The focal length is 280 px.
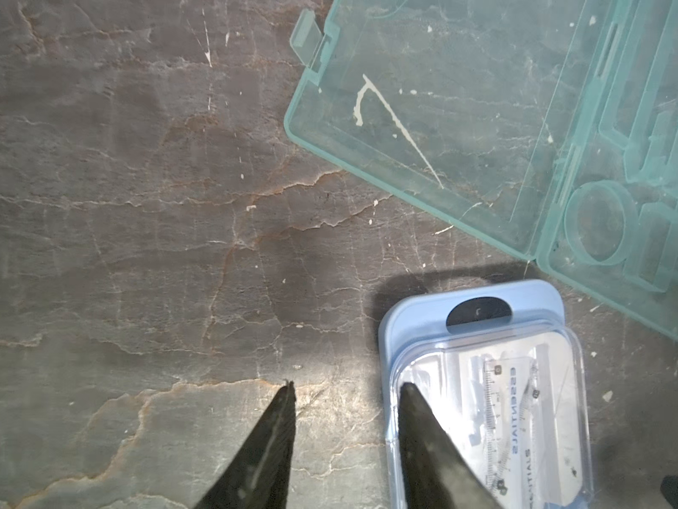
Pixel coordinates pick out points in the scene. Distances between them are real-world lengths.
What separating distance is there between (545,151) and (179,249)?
204mm

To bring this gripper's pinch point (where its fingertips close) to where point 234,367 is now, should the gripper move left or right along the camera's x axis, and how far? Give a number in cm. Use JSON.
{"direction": "left", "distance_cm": 5.2}

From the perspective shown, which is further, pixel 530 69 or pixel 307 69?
pixel 530 69

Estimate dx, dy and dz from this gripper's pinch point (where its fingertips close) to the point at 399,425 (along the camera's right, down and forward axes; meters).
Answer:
(0.018, 0.007, 0.000)

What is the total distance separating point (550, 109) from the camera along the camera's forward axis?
0.534 ft

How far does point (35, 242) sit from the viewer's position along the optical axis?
0.400 feet

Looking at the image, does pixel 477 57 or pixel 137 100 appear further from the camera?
pixel 477 57

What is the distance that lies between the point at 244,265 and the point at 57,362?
8.4 cm

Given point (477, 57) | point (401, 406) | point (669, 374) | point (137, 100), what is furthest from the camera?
point (669, 374)

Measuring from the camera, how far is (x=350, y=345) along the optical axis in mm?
146

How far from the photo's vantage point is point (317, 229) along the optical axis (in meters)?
0.14

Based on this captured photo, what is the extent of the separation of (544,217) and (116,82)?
0.23 metres

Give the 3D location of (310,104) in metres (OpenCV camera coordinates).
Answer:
(-0.014, -0.070, 0.139)

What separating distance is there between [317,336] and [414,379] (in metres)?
0.05

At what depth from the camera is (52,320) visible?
0.12 meters

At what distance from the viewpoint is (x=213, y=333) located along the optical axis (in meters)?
0.14

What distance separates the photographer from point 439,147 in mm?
151

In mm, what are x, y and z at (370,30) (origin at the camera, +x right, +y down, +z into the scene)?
(17, -109, 143)

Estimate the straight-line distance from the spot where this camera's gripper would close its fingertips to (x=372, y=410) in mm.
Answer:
60

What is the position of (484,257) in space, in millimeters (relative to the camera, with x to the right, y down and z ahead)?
(82, 1, 158)

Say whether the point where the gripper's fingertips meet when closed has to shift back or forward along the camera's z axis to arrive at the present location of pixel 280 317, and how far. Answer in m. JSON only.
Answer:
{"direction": "forward", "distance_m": 0.042}

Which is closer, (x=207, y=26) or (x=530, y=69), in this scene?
(x=207, y=26)

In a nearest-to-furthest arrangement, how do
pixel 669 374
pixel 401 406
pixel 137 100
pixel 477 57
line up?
pixel 401 406 < pixel 137 100 < pixel 477 57 < pixel 669 374

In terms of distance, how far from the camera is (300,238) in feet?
0.46

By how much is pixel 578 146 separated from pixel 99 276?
26.1 cm

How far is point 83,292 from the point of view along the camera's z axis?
125 millimetres

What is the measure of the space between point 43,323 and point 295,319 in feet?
0.34
